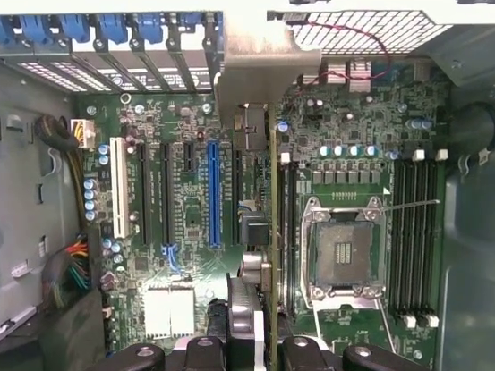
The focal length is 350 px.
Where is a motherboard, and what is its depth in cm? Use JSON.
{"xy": [173, 185], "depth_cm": 31.1}
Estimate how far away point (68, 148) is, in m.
0.258
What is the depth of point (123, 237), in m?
0.303
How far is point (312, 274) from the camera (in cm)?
32.0
